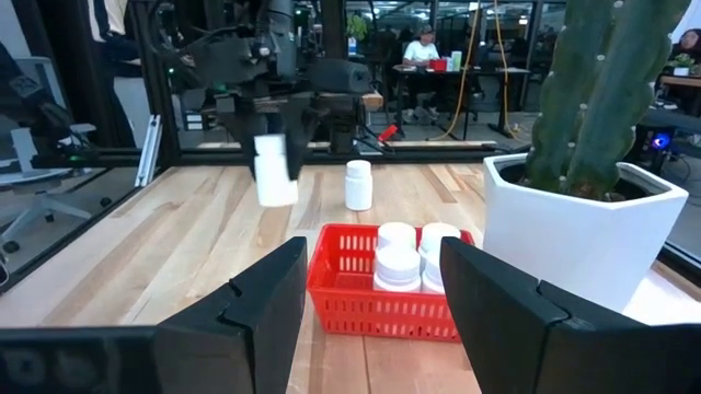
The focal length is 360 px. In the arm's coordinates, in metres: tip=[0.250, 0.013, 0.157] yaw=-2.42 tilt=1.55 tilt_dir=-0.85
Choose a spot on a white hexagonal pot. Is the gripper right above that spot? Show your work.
White hexagonal pot: at (581, 234)
Where the gripper would land: below the image
Offset right in the image ≈ 0.148 m
Offset up in the image ≈ 0.127 m
Image right, in the arm's axes = (cos(yaw), sin(yaw)) = (cos(-2.42), sin(-2.42)) = (-0.751, -0.661)
Image up, in the arm's axes = (-sin(yaw), cos(yaw)) = (0.661, -0.751)
Move = offset right × image right + offset up × image up = 0.148 × (-0.751, -0.661) + 0.127 × (0.661, -0.751) = (-0.027, -0.193) m
New position = tip + move = (0.250, 0.013) + (-0.027, -0.193) = (0.223, -0.180) m
Distance to move = √((-0.027)² + (-0.193)²) = 0.195 m
Lined up (within 0.02 m)? 0.195 ≥ 0.02, so no
